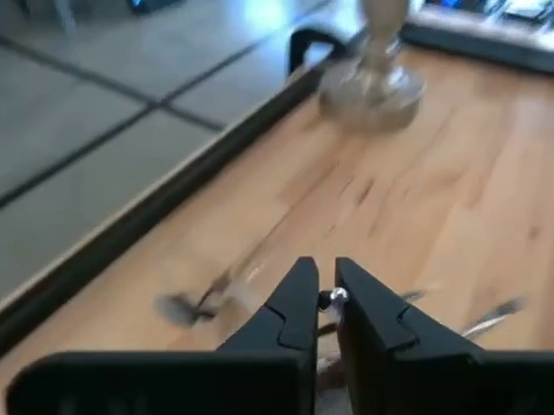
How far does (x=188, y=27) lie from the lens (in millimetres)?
2848

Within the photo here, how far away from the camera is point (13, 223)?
1519 mm

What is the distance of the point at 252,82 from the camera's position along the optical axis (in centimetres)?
222.6

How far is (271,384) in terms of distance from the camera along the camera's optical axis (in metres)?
0.036

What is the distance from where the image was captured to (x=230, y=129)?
43.3 cm

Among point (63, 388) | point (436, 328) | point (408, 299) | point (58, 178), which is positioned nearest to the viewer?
point (63, 388)

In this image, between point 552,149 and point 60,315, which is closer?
point 60,315

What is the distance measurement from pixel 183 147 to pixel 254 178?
149.5 centimetres

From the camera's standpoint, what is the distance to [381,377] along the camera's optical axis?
2.46 inches

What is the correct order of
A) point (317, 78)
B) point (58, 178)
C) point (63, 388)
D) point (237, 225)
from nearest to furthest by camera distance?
1. point (63, 388)
2. point (237, 225)
3. point (317, 78)
4. point (58, 178)

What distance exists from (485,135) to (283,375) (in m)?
0.477

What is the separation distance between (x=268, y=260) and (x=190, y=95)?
200.1 centimetres

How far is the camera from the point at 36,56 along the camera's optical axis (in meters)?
2.576

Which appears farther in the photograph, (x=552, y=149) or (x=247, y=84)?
(x=247, y=84)

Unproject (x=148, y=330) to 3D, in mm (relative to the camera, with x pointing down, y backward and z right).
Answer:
(92, -286, -96)

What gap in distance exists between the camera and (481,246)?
323mm

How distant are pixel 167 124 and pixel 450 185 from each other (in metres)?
1.790

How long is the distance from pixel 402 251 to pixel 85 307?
0.869ft

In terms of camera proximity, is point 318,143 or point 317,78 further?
point 317,78

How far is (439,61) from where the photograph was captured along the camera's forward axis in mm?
569

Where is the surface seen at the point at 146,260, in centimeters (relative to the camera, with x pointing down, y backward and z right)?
(4.6, -33.1, -11.3)

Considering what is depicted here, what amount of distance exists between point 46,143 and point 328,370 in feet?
6.691

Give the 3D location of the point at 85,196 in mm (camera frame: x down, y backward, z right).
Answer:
(-46, -1606, -797)
